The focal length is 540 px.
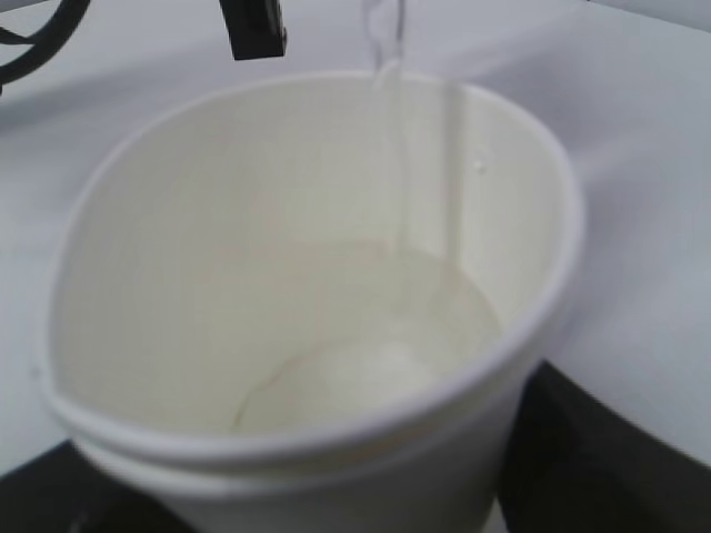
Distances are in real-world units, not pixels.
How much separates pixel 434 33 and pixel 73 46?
32.0 centimetres

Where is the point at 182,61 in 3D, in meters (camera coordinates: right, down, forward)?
(-0.135, -0.142, 0.422)

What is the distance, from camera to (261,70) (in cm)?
38.8

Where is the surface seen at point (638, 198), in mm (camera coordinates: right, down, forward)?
(116, -20, 228)

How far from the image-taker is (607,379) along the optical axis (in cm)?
16.3

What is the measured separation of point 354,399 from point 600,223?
12.6 cm

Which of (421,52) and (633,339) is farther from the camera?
(421,52)

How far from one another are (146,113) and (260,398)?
0.257m

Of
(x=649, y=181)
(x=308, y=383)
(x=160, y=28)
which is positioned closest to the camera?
(x=308, y=383)

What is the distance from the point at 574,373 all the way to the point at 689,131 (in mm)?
164

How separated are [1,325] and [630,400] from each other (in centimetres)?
22.2

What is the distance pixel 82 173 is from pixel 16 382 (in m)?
0.144

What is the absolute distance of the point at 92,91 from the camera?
1.293 ft

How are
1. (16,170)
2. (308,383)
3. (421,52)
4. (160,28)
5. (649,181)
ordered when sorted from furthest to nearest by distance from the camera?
1. (160,28)
2. (421,52)
3. (16,170)
4. (649,181)
5. (308,383)

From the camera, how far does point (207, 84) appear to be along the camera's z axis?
38.0cm

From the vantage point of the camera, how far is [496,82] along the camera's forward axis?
1.075 feet

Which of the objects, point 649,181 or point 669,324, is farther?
point 649,181

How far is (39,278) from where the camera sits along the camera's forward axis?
0.233 meters

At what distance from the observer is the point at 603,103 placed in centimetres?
29.3

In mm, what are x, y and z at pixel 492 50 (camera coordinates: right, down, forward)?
(90, -131, 367)

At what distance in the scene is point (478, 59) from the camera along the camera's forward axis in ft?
1.175

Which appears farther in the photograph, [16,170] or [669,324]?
[16,170]

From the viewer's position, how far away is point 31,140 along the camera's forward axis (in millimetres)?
342
